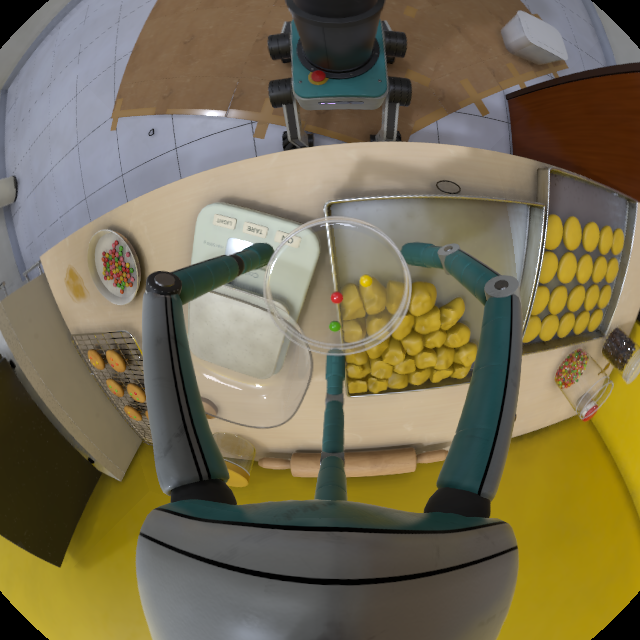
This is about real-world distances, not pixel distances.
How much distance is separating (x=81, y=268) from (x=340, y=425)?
49.7cm

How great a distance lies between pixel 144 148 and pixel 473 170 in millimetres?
1312

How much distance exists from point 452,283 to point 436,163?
0.147m

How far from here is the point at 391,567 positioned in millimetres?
17

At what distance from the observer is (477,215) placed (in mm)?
238

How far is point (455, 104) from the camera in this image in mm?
645

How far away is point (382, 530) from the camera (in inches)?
0.84

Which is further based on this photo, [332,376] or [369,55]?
[369,55]

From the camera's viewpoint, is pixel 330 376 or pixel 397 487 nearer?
pixel 330 376

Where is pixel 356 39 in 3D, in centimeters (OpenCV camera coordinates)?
(6.5, -49.9, 24.4)

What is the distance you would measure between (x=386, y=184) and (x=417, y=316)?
6.30 inches

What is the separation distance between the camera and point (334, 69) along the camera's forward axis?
14.51 inches

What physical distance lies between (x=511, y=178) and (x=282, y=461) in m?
0.635

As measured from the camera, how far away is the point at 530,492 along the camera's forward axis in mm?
342

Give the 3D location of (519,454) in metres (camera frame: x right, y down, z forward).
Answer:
(0.510, 0.344, 0.438)

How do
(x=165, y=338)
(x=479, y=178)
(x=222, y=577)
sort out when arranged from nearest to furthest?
(x=222, y=577) < (x=165, y=338) < (x=479, y=178)

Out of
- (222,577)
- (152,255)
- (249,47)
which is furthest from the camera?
(249,47)

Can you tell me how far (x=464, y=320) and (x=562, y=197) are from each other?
0.240 meters

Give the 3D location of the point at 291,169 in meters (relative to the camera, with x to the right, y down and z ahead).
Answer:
(-0.030, -0.160, 0.235)

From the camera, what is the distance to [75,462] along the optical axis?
0.351m

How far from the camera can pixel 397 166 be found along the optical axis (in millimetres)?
225

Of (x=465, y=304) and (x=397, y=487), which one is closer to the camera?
(x=465, y=304)

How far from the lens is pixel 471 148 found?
0.660 feet
